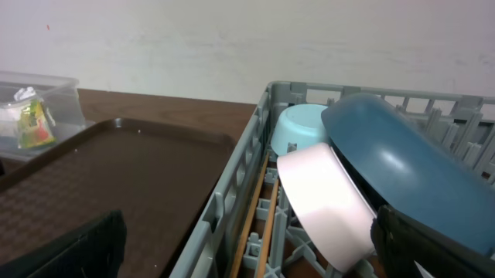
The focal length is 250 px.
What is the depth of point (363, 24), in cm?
50.0
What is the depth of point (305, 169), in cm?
21.0
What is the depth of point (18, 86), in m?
0.524
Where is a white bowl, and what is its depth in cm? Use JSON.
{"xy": [334, 211], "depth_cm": 18.7}
